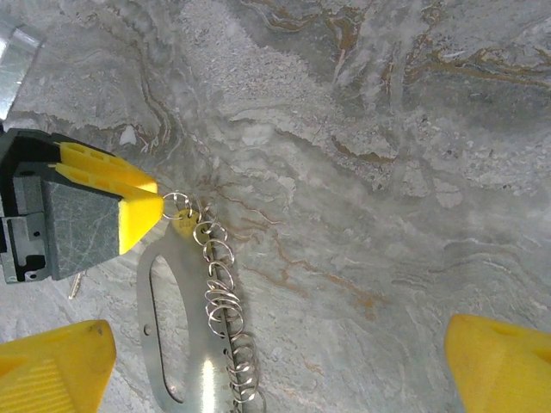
[INFO] depth order point x=390, y=326 vs point x=203, y=232 - farther: Point x=203, y=232
[INFO] depth at the plate located at x=185, y=344: 23.2 centimeters
[INFO] farther target (point x=312, y=343, point x=128, y=379): Point x=128, y=379
